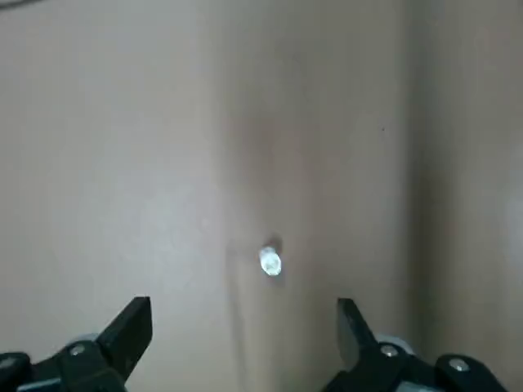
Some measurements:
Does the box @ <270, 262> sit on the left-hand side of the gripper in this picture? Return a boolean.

False

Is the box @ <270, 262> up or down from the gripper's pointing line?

Down.

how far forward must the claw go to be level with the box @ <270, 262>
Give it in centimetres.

~34.9 centimetres.

